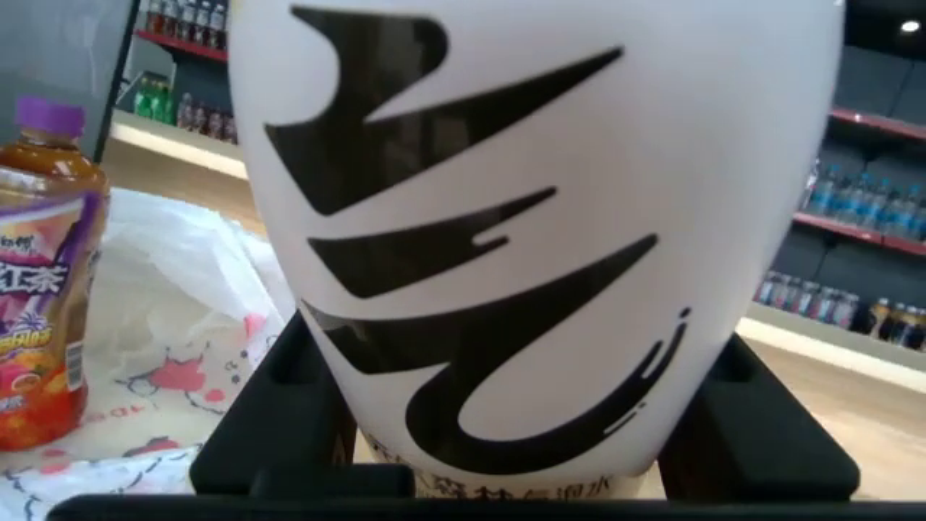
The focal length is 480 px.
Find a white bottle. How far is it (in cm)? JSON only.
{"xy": [536, 217], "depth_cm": 5.1}
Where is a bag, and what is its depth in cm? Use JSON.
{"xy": [172, 348], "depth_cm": 42.5}
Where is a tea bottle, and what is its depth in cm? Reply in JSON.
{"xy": [41, 290], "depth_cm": 28.4}
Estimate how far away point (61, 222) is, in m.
0.279
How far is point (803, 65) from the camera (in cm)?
4.8
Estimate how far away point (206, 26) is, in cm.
188.6
